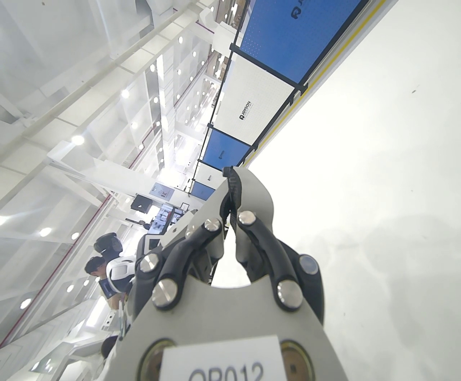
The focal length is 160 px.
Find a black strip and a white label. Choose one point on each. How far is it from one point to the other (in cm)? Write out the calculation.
Black strip: at (263, 65), depth: about 96.2 cm
White label: at (255, 359), depth: about 4.6 cm
Difference in the image plane: about 74.0 cm
Depth difference = 96.2 - 4.6 = 91.6 cm
Straight-line distance = sqrt(difference in the image plane^2 + depth difference^2) = sqrt(74.0^2 + 91.6^2) = 117.8 cm
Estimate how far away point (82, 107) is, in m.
2.776
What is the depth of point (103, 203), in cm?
453.4
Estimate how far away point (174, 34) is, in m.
3.704
